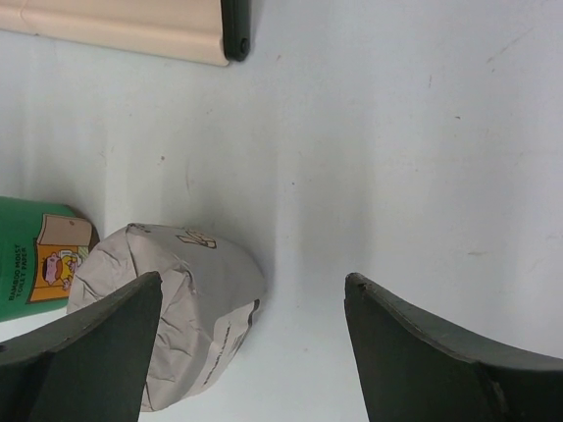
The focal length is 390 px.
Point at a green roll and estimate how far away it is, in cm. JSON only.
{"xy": [16, 250], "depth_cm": 28.2}
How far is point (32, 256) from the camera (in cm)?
29.5
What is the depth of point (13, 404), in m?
0.060
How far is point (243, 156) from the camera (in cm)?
32.0
